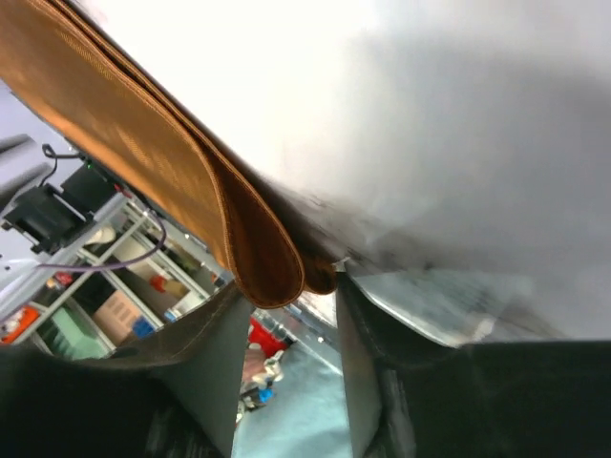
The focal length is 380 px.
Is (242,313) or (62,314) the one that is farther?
(62,314)

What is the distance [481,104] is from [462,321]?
7.7 centimetres

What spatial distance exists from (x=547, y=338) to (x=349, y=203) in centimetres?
5.3

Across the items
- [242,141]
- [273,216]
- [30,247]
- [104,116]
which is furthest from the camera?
[30,247]

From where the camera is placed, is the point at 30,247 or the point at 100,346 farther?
the point at 100,346

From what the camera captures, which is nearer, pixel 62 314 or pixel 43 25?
pixel 43 25

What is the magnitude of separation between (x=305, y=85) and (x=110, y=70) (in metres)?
0.087

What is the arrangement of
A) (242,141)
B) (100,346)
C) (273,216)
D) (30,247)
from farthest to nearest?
(100,346) > (30,247) > (273,216) > (242,141)

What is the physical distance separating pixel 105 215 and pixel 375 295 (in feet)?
1.827

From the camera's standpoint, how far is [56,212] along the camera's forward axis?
0.522m

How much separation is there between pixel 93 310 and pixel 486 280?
2959 millimetres

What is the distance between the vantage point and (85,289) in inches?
101.82

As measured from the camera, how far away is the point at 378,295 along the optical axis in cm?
14.2

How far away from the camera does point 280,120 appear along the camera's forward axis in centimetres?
8.3

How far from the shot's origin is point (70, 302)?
2.528m

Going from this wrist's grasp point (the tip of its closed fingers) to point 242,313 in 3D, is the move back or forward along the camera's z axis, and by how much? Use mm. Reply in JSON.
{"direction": "back", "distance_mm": 30}

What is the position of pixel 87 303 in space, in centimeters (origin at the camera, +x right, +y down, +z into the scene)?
(-152.6, 50.4, 256.7)

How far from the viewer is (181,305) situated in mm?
2422

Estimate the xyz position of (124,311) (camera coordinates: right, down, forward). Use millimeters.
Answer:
(-1252, 550, 2540)

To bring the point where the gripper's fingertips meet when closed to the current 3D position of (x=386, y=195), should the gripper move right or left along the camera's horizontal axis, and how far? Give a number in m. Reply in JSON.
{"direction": "right", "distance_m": 0.022}

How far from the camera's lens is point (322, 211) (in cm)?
11.1

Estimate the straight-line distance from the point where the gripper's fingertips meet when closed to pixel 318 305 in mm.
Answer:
125

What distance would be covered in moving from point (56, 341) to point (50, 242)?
2448mm

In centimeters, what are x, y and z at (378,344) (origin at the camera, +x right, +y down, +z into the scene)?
(1.4, 2.3, 7.7)

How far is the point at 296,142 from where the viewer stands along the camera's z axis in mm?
86

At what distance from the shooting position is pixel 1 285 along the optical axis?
0.503m

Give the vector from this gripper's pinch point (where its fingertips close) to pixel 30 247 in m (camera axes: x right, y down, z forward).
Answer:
(-0.370, 0.003, 0.351)
